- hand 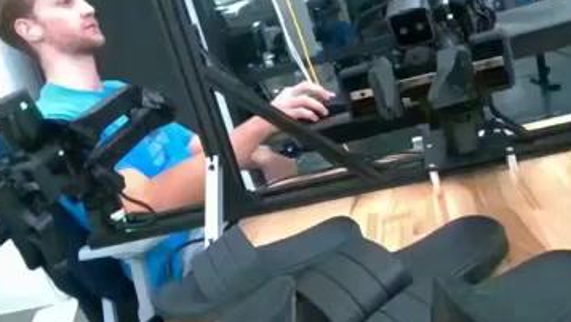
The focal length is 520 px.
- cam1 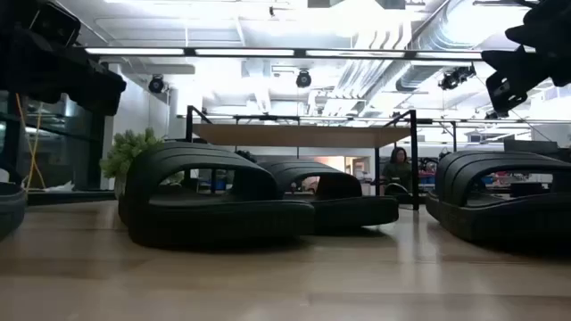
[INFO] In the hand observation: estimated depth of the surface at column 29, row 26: 108.7 centimetres
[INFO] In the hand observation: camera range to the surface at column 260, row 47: 370.4 centimetres
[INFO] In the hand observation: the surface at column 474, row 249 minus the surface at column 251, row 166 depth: -42.4 centimetres
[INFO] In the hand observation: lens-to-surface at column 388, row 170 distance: 76.5 centimetres
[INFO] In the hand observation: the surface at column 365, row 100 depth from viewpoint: 59.3 centimetres
